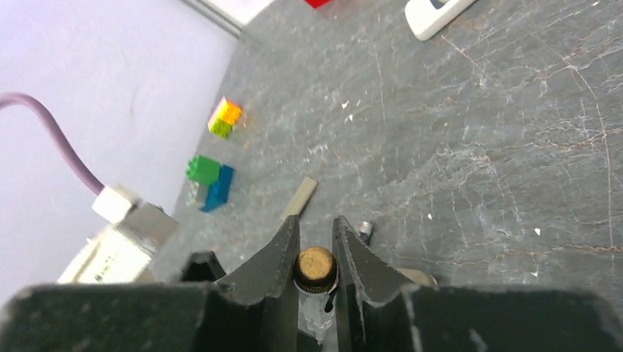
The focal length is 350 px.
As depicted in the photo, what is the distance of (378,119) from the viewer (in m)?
0.34

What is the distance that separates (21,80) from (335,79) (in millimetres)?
623

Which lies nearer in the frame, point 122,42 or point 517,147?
point 517,147

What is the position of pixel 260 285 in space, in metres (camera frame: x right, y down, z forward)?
(-0.011, 0.024, 0.077)

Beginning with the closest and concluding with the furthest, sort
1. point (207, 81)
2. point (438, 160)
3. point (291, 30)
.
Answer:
point (438, 160), point (291, 30), point (207, 81)

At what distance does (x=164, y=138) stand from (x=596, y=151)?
0.80 metres

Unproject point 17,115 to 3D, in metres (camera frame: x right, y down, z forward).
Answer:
(-0.545, -0.111, 0.656)

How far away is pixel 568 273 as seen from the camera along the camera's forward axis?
0.17m

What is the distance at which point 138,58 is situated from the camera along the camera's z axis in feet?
2.59

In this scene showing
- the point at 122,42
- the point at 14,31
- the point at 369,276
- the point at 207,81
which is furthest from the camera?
the point at 207,81

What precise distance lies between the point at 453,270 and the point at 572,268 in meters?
0.07

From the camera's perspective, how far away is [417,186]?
0.882 ft

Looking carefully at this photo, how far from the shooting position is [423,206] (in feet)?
0.84

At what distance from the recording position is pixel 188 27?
0.86m

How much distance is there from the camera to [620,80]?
0.19 meters

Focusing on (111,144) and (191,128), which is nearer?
(111,144)

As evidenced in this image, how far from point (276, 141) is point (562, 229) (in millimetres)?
367

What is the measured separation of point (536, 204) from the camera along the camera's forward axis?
0.645ft

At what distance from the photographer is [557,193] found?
0.624ft

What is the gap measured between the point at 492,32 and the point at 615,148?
5.34 inches

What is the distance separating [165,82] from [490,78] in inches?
29.60

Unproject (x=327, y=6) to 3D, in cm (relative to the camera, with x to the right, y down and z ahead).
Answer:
(2.5, -25.7, 52.9)

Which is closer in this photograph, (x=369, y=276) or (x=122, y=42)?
(x=369, y=276)
